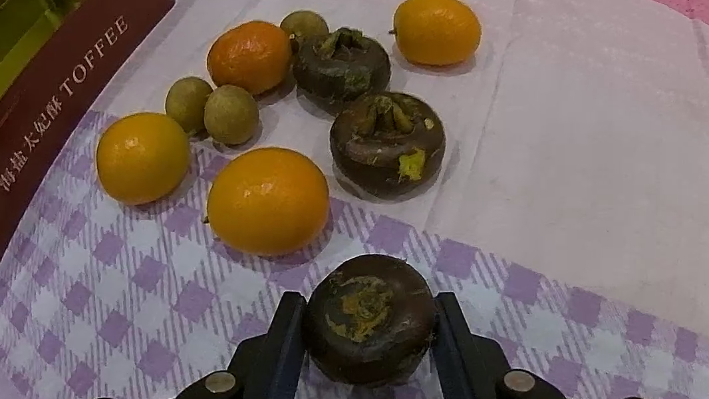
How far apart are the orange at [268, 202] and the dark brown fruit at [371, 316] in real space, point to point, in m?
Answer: approximately 0.046 metres
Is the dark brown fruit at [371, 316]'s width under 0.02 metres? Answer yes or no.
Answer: no
